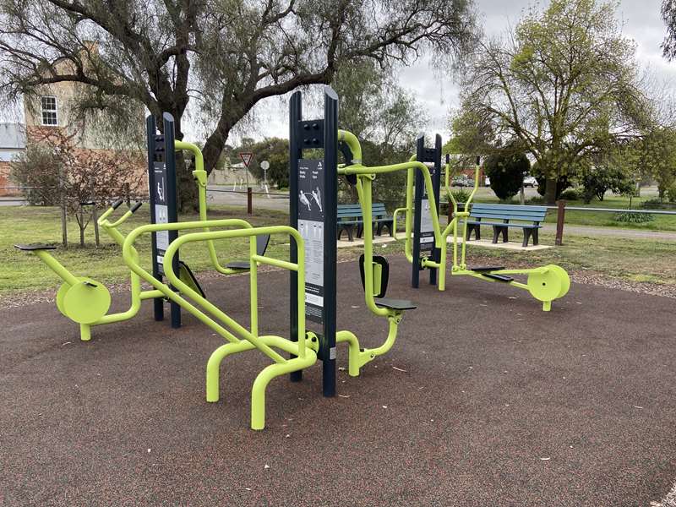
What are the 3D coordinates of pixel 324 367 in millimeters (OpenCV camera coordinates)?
(-83, 681, 3166)

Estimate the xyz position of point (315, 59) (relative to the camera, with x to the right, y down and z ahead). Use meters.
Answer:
(-0.59, -5.08, 13.96)

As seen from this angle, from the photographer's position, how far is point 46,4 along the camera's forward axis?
37.8 ft

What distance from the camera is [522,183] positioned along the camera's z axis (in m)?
21.5

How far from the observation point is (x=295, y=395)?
3.19 m

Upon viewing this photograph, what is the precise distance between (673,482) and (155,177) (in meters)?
4.14

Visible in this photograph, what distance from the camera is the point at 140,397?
314 centimetres

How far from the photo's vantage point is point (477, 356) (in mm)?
3936

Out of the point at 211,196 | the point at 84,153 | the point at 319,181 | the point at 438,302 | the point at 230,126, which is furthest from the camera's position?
the point at 211,196

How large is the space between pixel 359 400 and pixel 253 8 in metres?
12.2

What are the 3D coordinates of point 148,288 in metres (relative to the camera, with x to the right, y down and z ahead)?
(-2.16, 0.40, 6.06)

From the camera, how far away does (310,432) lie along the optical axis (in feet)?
8.95

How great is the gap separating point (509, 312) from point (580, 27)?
52.9 ft

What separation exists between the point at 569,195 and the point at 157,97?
18.6m

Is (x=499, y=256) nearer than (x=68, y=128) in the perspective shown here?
Yes

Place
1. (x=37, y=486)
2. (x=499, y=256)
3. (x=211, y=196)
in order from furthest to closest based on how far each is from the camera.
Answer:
(x=211, y=196) > (x=499, y=256) > (x=37, y=486)

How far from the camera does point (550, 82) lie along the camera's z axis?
18047 millimetres

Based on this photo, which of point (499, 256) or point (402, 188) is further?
point (402, 188)

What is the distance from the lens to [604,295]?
6.00m

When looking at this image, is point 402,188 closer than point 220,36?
No

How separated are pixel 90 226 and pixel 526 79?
14.4 meters

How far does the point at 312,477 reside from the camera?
2309mm

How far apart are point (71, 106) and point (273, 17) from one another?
223 inches
